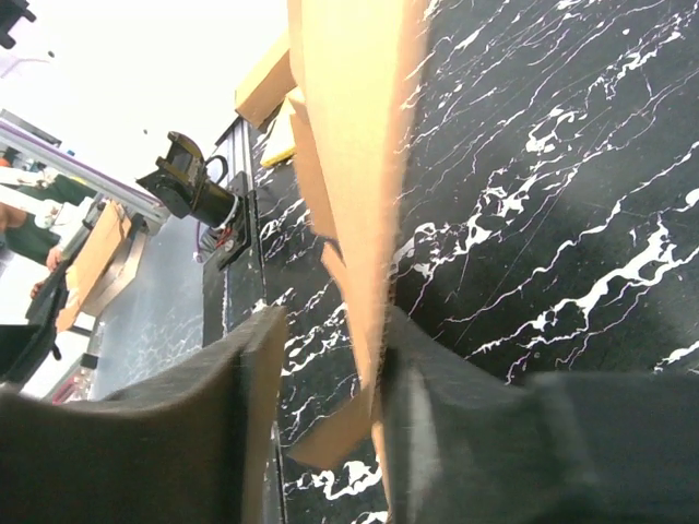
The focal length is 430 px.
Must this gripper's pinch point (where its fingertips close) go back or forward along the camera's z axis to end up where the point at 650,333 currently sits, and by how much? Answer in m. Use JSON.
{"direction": "forward", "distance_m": 0.072}

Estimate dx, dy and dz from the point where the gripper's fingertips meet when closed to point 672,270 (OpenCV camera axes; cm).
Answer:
(18.0, -1.5, 7.8)

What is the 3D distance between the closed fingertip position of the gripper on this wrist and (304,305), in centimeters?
29.9

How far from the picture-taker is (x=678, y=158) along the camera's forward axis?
25.0 centimetres

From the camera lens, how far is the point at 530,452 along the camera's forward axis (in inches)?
1.53

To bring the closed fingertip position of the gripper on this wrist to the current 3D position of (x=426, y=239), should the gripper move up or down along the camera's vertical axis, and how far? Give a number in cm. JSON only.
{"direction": "up", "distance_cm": 3.9}

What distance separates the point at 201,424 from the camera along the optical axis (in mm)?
66

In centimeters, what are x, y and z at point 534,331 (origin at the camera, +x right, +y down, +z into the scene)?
(11.4, 4.0, 26.5)

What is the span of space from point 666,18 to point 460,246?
212mm

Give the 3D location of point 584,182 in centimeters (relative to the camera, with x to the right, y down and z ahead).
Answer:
(15.7, -5.6, 28.5)

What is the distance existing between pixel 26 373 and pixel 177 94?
1.09 meters

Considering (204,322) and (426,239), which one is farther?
(204,322)

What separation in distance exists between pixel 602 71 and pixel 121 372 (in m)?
0.79

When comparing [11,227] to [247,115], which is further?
[11,227]

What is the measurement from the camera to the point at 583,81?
0.32 metres

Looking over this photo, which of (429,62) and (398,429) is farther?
(429,62)

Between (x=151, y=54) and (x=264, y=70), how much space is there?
0.721ft

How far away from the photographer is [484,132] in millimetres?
372

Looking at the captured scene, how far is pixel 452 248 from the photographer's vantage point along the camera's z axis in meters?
0.34

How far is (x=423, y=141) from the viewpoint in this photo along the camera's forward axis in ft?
1.40

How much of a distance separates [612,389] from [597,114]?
33.2 centimetres

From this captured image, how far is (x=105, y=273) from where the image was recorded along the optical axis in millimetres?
920

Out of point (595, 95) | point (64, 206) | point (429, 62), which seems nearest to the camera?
point (595, 95)

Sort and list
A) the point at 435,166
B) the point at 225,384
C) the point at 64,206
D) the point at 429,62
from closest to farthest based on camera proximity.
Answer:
the point at 225,384, the point at 435,166, the point at 429,62, the point at 64,206

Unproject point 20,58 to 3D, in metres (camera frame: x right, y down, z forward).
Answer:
(-0.343, -0.216, 0.442)

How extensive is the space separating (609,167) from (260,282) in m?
0.39

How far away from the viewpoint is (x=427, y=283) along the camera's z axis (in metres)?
0.34
